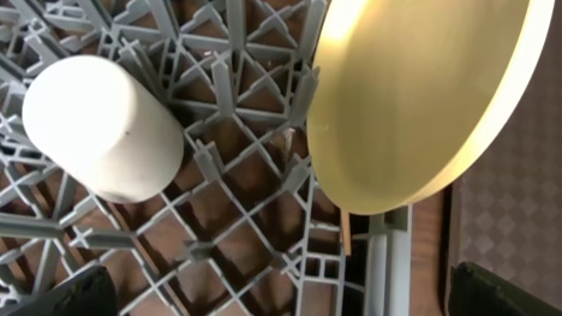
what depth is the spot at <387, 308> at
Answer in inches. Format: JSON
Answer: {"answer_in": 7.8}
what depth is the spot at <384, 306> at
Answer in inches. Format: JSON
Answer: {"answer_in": 7.9}
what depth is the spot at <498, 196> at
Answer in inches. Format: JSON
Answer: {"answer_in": 12.3}
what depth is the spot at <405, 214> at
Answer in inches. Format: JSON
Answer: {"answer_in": 8.0}
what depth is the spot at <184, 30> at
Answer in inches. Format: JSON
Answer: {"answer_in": 12.2}
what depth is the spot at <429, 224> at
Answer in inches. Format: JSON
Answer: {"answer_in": 11.9}
